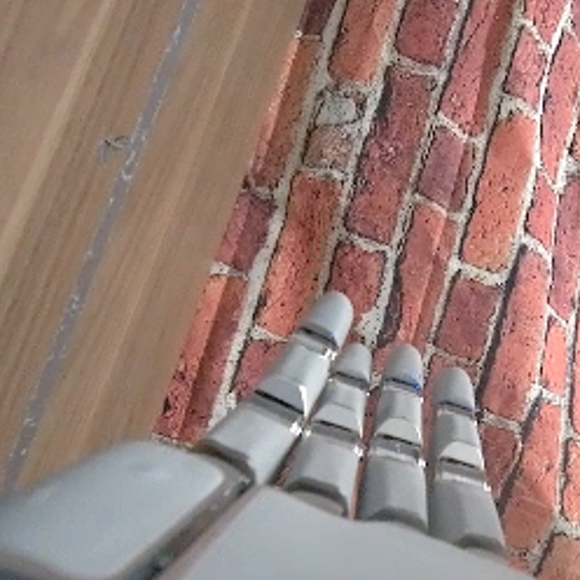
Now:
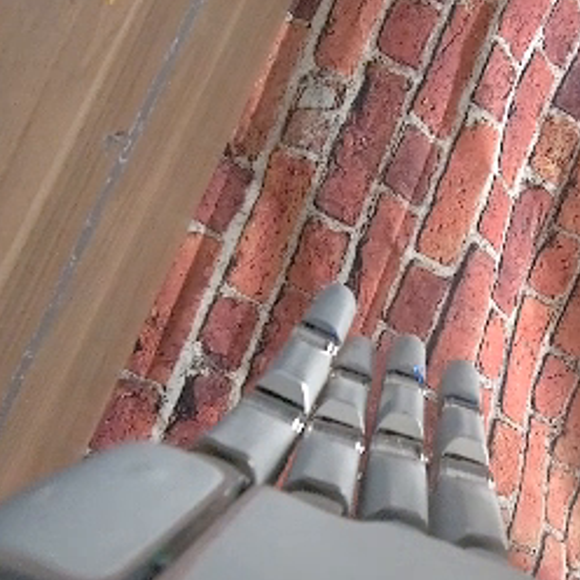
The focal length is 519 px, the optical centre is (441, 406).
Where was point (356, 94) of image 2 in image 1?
[378, 103]
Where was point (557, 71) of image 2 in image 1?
out of view
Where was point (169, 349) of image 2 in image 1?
[201, 405]
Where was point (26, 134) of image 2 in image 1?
out of view
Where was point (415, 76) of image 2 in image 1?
[438, 73]
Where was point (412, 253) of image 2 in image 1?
[457, 264]
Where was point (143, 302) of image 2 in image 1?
[168, 355]
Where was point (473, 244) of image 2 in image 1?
[523, 245]
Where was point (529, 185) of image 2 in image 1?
[573, 177]
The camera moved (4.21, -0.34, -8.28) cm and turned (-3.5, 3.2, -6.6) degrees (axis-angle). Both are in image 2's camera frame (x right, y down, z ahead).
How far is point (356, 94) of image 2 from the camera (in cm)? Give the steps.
In image 1: (378, 103)
Lens distortion: small, but non-square pixels can throw off triangulation
Estimated depth: about 65.9 cm
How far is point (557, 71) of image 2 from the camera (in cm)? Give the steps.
In image 1: out of view, so can't triangulate
Estimated depth: about 76.2 cm
